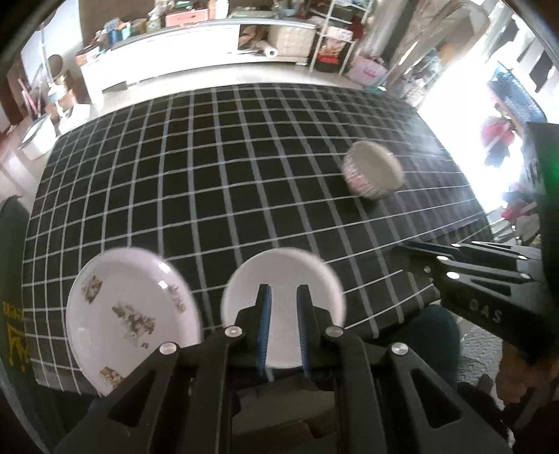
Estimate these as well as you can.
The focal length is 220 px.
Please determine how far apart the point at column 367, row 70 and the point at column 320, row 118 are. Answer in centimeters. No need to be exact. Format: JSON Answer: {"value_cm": 158}
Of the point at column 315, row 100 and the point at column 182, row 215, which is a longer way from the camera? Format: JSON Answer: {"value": "point at column 315, row 100"}
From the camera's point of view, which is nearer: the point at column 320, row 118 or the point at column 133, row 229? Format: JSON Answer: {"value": "point at column 133, row 229"}
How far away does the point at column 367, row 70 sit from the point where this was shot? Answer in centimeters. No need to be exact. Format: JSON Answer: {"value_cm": 133}
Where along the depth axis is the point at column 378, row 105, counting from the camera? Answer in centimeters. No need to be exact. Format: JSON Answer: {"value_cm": 52}
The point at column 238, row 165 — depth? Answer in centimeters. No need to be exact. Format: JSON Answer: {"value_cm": 33}
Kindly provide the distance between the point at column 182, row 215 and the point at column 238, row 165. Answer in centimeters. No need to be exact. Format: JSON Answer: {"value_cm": 12}
